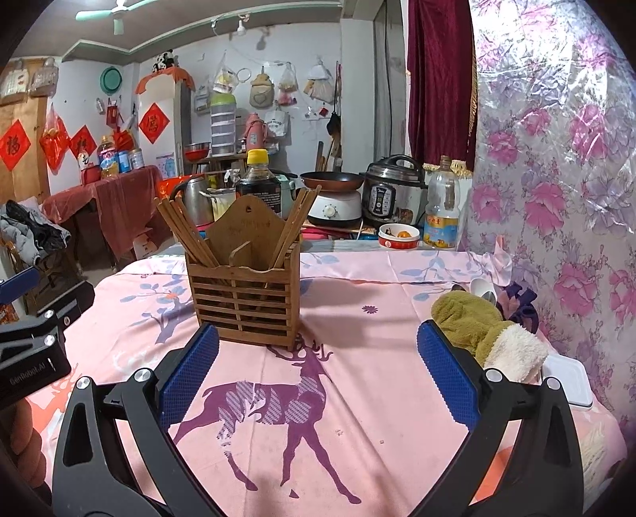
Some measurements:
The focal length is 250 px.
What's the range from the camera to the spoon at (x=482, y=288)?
40.6 centimeters
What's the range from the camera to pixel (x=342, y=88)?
186.4 centimeters
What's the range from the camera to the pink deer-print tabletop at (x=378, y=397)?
22.9 centimeters
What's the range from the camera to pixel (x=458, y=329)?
27.7 centimeters
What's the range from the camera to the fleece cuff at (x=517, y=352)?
19.6 centimeters
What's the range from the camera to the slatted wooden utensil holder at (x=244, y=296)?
29.9 centimeters
